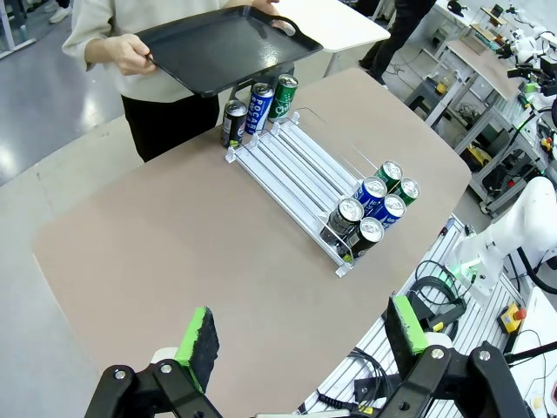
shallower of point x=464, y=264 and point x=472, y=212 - point x=464, y=264
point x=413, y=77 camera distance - 294.8cm
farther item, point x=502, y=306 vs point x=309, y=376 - point x=502, y=306
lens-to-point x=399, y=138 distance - 93.9cm
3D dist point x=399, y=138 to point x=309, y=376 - 75.1cm
